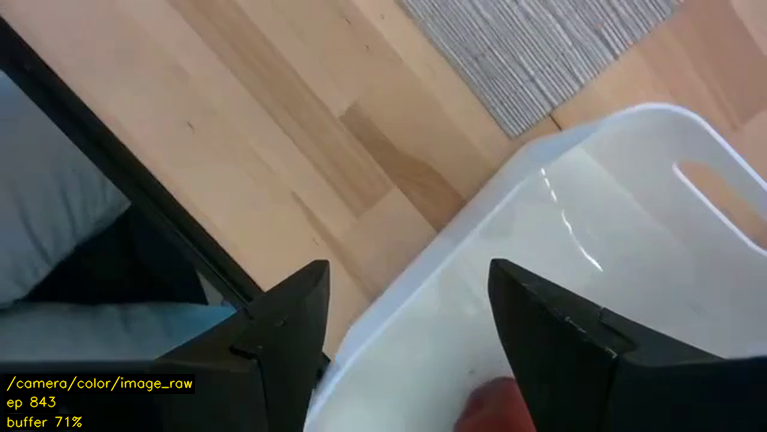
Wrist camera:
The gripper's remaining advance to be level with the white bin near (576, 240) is 9.6 cm.
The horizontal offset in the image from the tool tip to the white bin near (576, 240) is 9.3 cm right.
